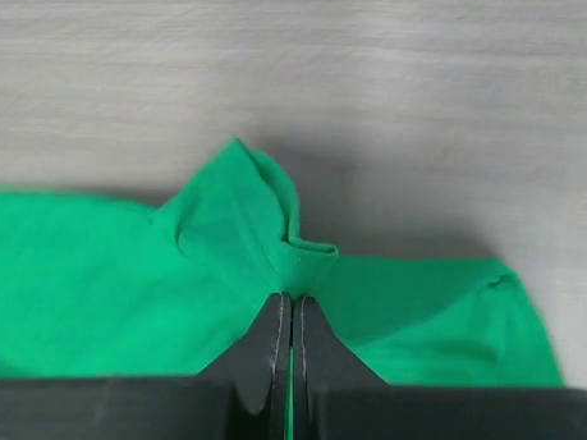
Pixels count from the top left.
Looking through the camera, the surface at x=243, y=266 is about 30 cm away.
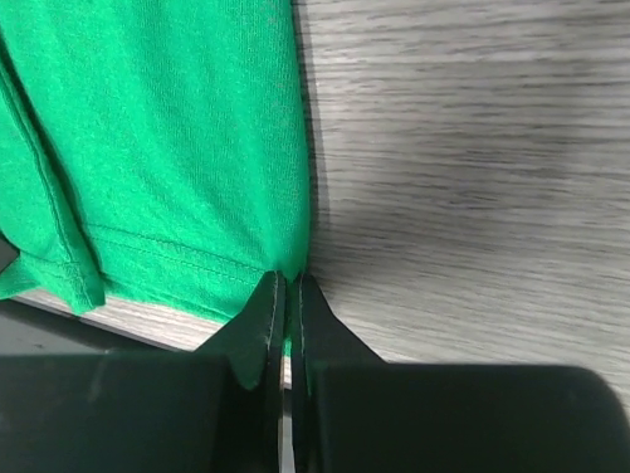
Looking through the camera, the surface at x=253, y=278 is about 16 cm away.
